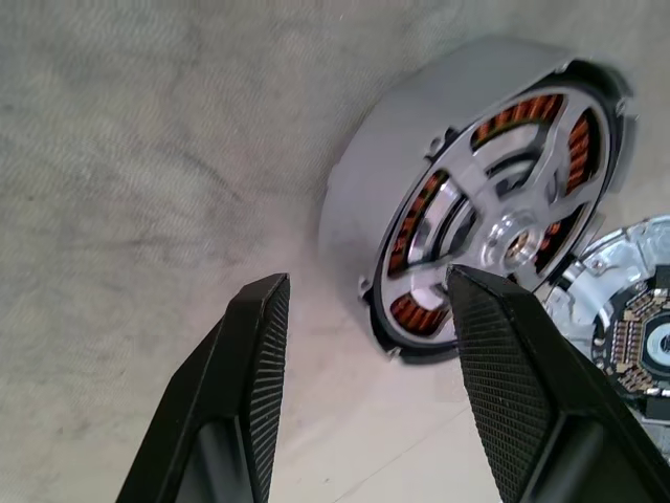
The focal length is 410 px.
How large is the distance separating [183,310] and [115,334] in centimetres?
1.8

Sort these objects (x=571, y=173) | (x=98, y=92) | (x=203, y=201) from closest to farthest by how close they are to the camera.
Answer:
(x=98, y=92) < (x=203, y=201) < (x=571, y=173)

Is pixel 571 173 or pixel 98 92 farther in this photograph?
pixel 571 173

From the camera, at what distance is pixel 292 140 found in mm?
103

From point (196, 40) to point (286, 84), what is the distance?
0.022 metres

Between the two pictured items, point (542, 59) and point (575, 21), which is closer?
point (542, 59)

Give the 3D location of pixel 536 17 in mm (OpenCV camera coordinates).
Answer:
(62, -70, 122)

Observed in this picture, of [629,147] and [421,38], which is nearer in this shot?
[421,38]

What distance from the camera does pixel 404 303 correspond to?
11.5 cm

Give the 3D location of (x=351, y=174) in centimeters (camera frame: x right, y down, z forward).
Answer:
(0.5, -1.9, 10.4)

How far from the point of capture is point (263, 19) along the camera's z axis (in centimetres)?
8.5

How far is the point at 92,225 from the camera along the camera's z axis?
0.301 ft

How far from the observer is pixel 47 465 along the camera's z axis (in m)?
0.120

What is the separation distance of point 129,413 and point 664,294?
6.95 inches

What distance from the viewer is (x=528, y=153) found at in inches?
4.18

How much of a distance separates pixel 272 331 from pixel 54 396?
72mm

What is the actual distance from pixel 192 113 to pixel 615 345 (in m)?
0.155

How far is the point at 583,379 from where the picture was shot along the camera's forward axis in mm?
61

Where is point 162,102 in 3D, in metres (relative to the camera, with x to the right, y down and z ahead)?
(-0.035, -0.031, 0.085)

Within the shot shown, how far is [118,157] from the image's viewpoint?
0.086m

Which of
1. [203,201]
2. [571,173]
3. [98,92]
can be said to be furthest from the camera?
[571,173]

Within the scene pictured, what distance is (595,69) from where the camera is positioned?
10.3 centimetres

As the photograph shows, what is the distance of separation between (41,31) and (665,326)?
0.612 ft
